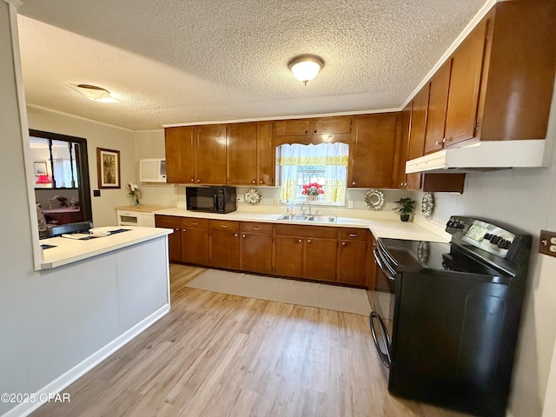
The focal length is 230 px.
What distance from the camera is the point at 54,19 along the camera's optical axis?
1362 millimetres

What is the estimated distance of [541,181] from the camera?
1194 millimetres

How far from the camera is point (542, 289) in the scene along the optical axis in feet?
3.82

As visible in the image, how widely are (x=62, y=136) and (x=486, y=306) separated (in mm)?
5011

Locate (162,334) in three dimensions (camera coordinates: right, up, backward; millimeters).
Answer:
(-1046, -1132, -2104)

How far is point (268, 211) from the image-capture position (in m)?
3.80

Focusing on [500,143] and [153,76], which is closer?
[500,143]

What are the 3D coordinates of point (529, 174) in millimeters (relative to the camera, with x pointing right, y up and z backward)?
(1378, 188, -1278)

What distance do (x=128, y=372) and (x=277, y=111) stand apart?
3045mm

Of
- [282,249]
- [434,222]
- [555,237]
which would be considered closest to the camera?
[555,237]

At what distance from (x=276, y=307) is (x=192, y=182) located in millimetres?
2446

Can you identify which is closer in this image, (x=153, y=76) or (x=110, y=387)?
(x=110, y=387)

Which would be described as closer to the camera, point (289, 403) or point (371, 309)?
point (289, 403)

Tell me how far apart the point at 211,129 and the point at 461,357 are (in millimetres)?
3787

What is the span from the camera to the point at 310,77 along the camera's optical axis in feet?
6.08

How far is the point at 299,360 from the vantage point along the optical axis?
5.99 ft

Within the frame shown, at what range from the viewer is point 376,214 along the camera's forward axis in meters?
3.37

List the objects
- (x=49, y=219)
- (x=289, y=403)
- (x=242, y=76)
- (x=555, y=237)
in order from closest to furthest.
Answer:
(x=555, y=237)
(x=289, y=403)
(x=242, y=76)
(x=49, y=219)

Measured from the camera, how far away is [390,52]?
166 cm

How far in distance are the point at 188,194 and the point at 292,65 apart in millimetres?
2730

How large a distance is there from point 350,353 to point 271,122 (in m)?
2.93

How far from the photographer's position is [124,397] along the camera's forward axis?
149 cm

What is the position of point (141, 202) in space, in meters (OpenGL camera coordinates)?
(-2.70, 0.11, -4.61)
